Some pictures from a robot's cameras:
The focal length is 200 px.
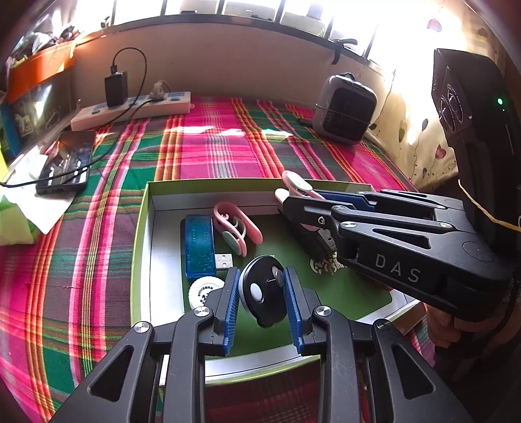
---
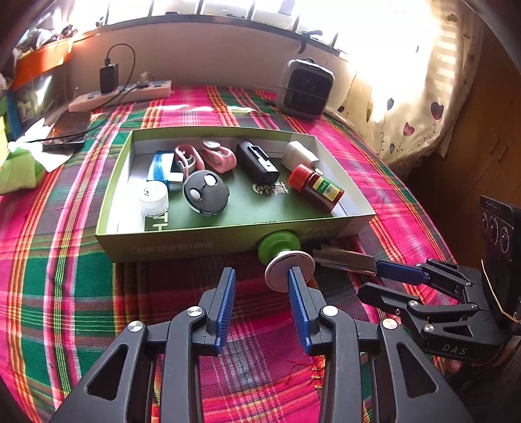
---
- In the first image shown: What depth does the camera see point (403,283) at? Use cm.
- 5.9 centimetres
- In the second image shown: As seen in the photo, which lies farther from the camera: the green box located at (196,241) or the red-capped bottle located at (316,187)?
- The red-capped bottle
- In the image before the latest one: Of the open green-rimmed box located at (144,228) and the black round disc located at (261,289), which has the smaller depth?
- The black round disc
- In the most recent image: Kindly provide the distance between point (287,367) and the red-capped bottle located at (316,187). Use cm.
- 16.3 centimetres
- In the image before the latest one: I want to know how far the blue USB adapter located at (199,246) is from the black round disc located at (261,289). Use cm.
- 5.9 centimetres
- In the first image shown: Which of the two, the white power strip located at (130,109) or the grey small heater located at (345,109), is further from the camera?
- The grey small heater
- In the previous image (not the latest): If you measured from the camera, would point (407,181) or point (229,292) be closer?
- Point (229,292)
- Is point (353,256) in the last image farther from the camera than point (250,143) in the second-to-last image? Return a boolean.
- False
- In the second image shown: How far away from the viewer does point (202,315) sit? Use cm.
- 7.3 centimetres
